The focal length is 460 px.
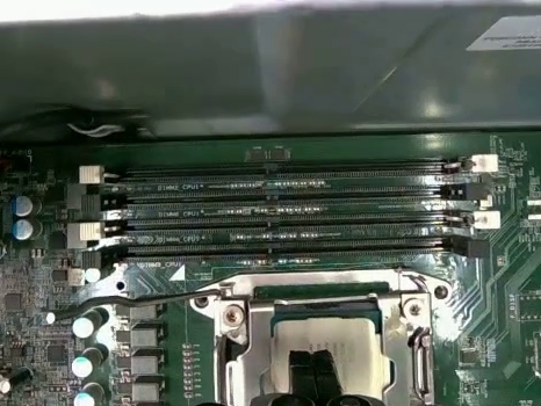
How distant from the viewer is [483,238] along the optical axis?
0.171m

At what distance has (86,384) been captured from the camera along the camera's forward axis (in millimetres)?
183

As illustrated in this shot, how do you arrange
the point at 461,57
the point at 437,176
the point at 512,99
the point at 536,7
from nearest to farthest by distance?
the point at 536,7, the point at 461,57, the point at 512,99, the point at 437,176

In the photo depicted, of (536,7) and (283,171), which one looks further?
(283,171)

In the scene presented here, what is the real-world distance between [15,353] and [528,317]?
203mm

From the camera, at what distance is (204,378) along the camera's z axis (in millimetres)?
183

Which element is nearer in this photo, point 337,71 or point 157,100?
point 337,71

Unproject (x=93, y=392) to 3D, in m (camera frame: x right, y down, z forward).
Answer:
(-0.068, 0.072, 0.178)

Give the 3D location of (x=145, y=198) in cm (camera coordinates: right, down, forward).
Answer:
(-4.9, -0.2, 18.0)

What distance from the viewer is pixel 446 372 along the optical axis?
0.182 metres

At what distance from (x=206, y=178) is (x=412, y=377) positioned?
0.111 meters

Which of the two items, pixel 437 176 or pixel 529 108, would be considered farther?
pixel 437 176

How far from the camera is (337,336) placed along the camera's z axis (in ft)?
0.573

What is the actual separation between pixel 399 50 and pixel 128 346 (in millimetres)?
151

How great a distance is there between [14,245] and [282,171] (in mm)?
111

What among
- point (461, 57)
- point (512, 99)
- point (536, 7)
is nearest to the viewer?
point (536, 7)

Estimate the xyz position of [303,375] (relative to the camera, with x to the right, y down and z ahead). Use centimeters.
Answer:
(1.0, 5.1, 13.7)

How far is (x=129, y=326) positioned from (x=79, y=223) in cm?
4.5

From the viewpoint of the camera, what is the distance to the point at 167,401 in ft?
0.602

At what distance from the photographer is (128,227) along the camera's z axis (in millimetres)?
180

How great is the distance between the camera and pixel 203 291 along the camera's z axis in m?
0.177

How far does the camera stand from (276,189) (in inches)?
7.09

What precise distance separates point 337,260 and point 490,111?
3.03 inches
